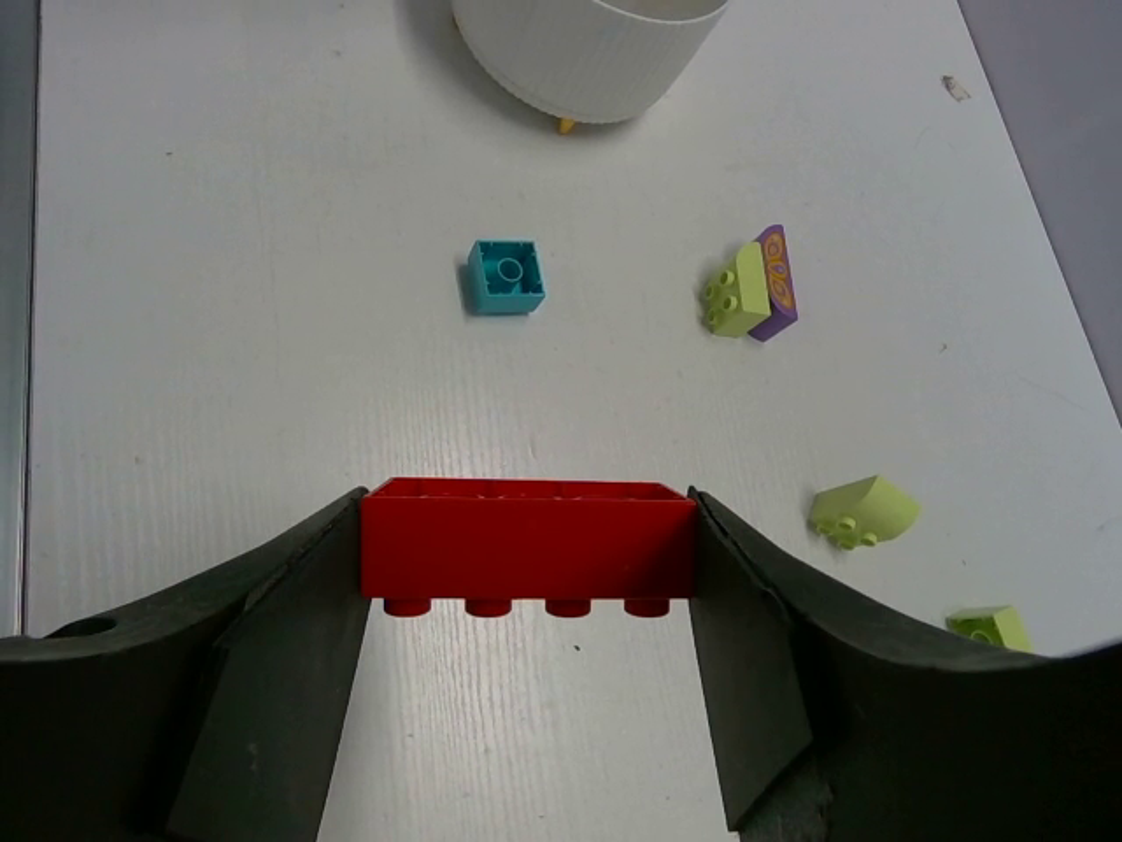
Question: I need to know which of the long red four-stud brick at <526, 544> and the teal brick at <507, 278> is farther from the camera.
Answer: The teal brick is farther.

